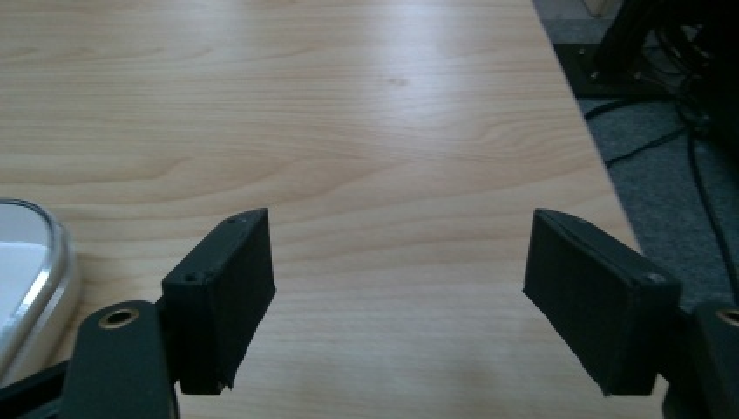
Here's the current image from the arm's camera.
### What's farther from the viewpoint: the surface at (398, 205) or the curved rim portion at (40, 262)?
The surface at (398, 205).

### What's farther from the viewpoint: the surface at (626, 261) or the surface at (173, 243)?
The surface at (173, 243).

### What's farther from the viewpoint: the surface at (572, 189) or the surface at (715, 126)?
The surface at (715, 126).

### Check: the surface at (347, 151) nearer than 0.078 m to camera? Answer yes or no.
No.

### What's the camera's distance to the surface at (105, 163) (m)?
Approximately 0.184 m.

### need distance the curved rim portion at (40, 262) to the surface at (105, 163)
Measure in m.
Approximately 0.078 m.

